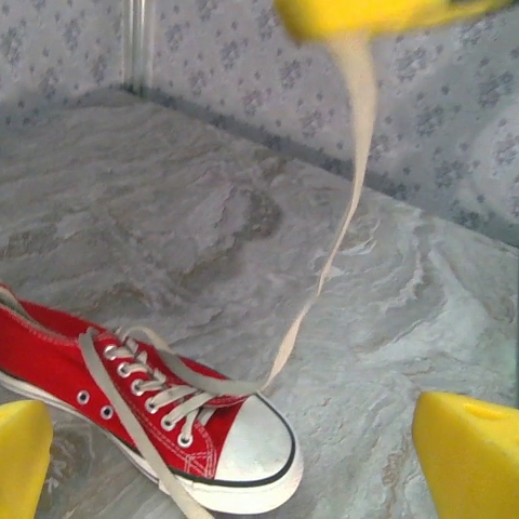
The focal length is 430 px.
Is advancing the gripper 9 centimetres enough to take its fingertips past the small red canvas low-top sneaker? No.
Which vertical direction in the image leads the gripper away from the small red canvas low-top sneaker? Up.
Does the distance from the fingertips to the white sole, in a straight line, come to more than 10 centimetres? Yes.
